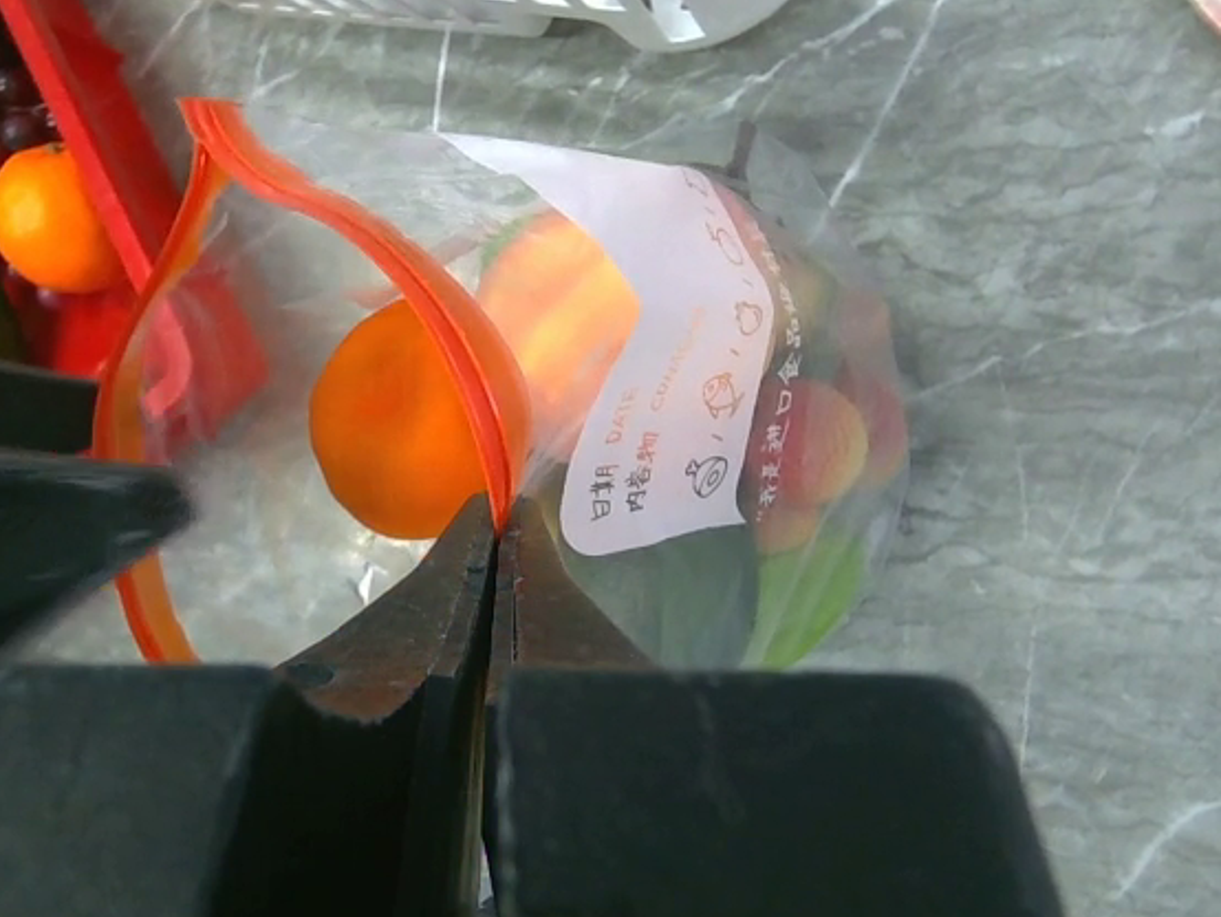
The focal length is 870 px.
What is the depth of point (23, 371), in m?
0.215
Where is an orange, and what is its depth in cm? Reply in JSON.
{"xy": [42, 221], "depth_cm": 41.2}
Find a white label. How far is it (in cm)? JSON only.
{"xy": [660, 452], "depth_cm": 16.7}
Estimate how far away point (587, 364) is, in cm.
16.4
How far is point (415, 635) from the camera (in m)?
0.087
